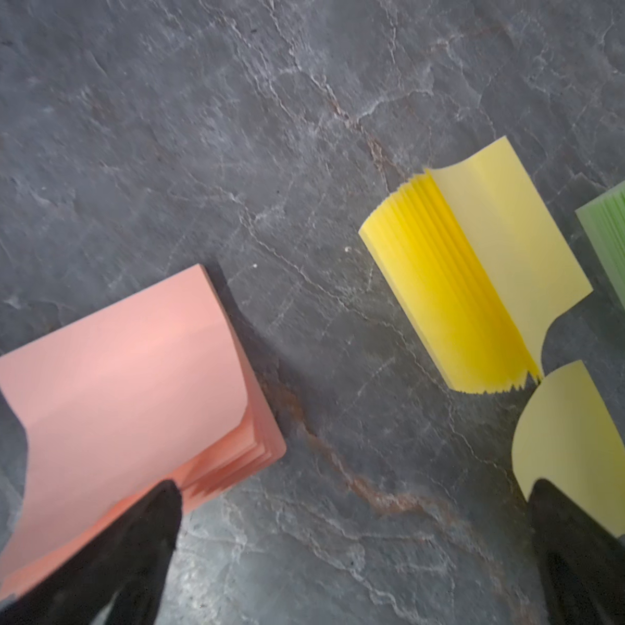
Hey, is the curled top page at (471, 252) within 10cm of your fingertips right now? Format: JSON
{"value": true}
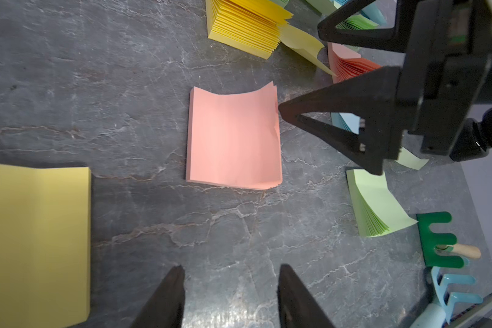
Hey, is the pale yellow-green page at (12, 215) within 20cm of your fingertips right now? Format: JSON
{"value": true}
